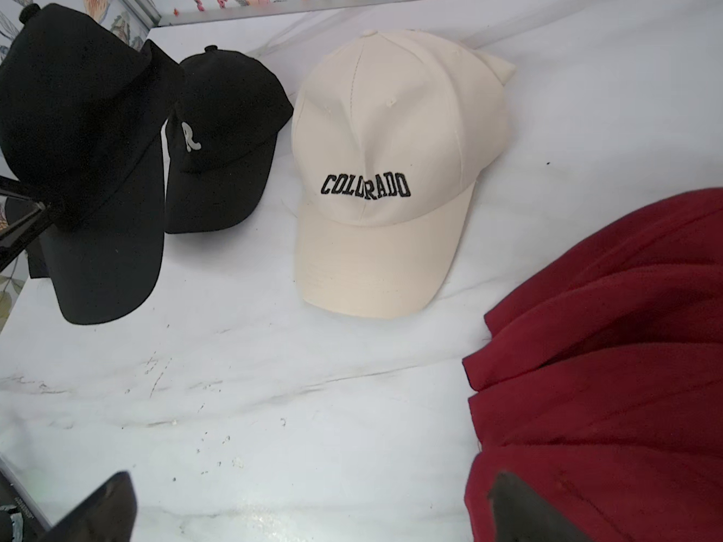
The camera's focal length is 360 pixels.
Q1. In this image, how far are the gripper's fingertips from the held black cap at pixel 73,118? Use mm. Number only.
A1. 283

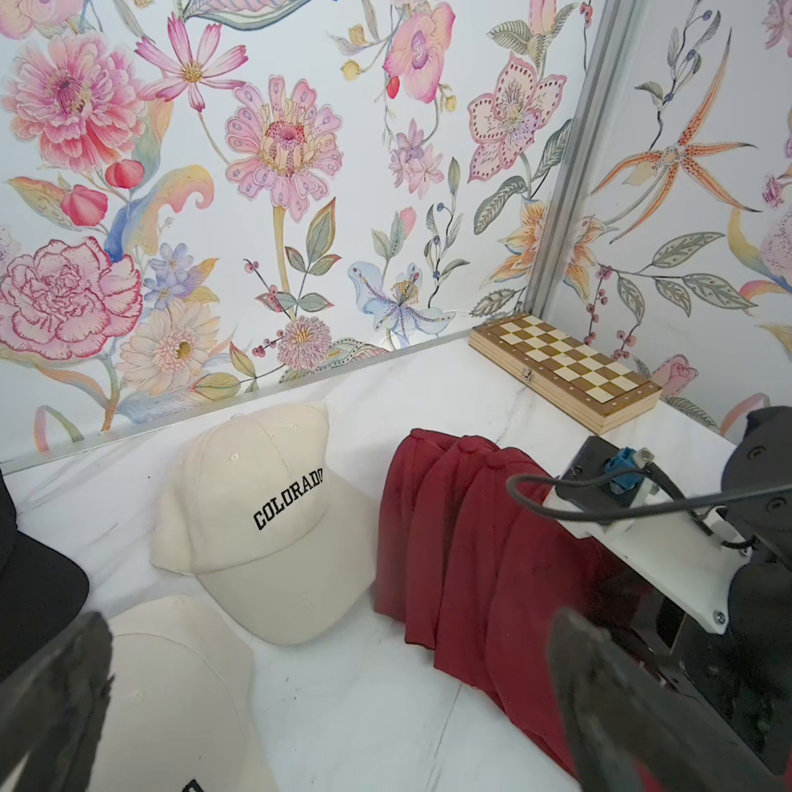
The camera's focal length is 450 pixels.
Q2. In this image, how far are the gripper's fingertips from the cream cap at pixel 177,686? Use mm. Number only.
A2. 214

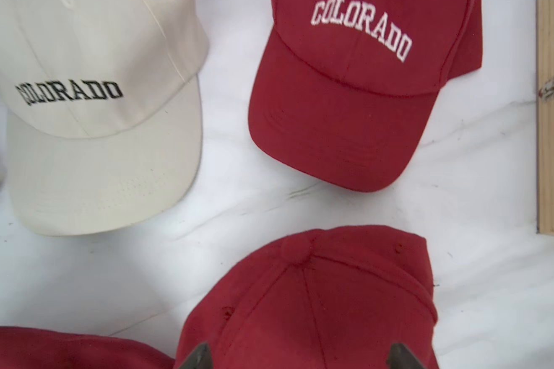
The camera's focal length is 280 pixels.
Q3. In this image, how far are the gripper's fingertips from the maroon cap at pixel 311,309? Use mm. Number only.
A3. 43

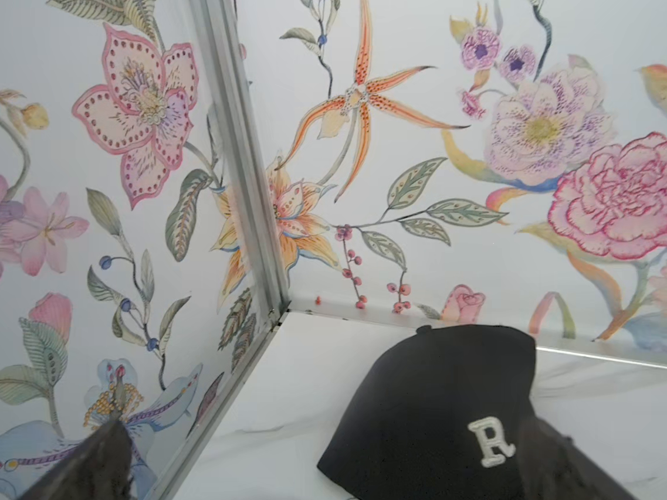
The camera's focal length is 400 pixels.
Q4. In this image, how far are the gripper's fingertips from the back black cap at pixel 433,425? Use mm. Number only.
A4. 263

